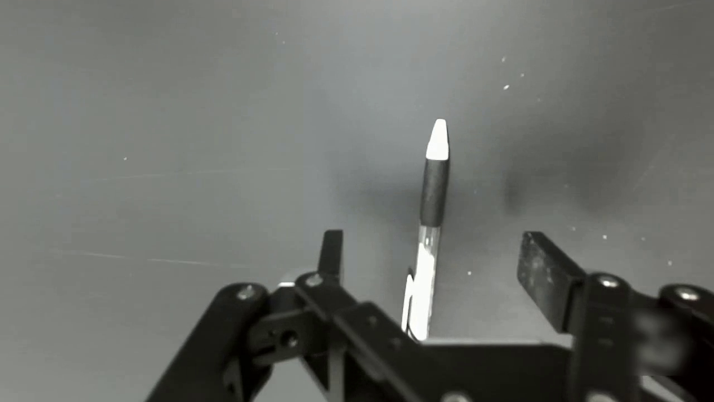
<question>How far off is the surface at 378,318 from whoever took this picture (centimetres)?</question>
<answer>9.5 centimeters</answer>
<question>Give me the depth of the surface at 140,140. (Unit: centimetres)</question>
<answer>26.4 centimeters</answer>
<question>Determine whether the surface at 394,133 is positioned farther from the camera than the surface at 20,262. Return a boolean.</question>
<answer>false</answer>
